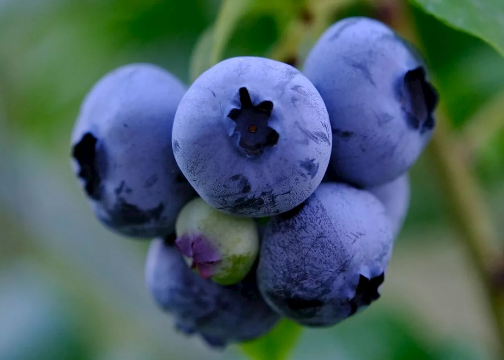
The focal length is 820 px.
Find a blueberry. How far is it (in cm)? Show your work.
Position in the image: (130, 151)
Edges: (126, 66), (136, 236)
Size in the image = sqrt((136 - 126)**2 + (236 - 66)**2) = 170 px
True size ~ 1.7 cm
Distance = focal length * true size / size in the image = 820 * 1.7 / 170 = 8.2 cm
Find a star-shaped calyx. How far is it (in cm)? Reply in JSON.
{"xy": [253, 124], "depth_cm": 7.1}
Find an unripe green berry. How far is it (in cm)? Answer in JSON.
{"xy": [216, 242], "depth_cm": 8.0}
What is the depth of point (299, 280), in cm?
7.9
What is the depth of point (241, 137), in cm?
7.1
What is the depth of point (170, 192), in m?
0.083
